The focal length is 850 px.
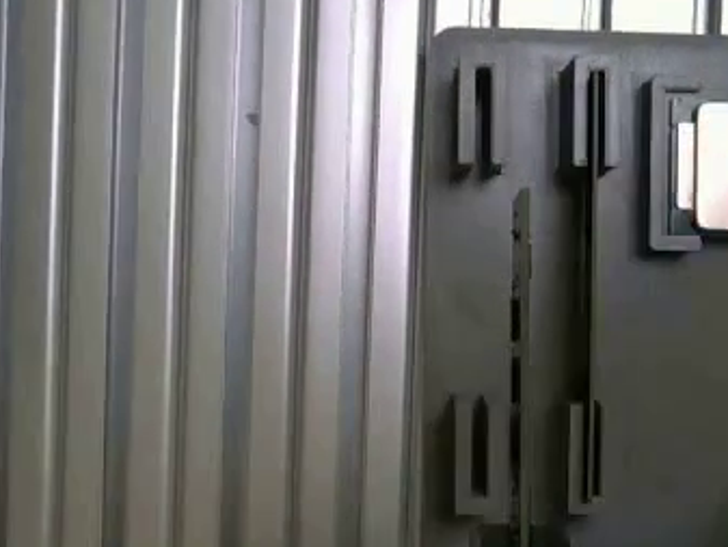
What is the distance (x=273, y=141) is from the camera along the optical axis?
11.69 inches

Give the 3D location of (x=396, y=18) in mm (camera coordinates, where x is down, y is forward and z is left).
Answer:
(-88, 297, -12)

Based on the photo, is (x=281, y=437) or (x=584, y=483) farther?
(x=281, y=437)

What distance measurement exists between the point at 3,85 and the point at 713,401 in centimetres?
26.4

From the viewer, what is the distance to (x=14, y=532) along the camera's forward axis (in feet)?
0.963

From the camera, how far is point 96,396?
0.965ft

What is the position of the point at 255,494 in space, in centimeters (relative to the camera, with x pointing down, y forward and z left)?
(7.5, 29.2, 3.6)

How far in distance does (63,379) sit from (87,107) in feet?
0.302

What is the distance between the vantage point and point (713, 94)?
11.15 inches

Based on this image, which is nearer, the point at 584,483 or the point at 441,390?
the point at 584,483

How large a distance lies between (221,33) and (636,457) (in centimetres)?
20.2

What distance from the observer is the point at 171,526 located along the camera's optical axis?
0.293 metres

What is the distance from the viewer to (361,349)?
0.294 metres

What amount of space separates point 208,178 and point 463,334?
101mm

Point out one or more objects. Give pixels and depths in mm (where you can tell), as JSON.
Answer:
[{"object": "grey holders", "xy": [588, 457], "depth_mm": 264}, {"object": "ram", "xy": [519, 353]}]

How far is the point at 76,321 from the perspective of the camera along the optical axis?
0.970 feet

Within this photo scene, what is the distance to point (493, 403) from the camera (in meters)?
0.283
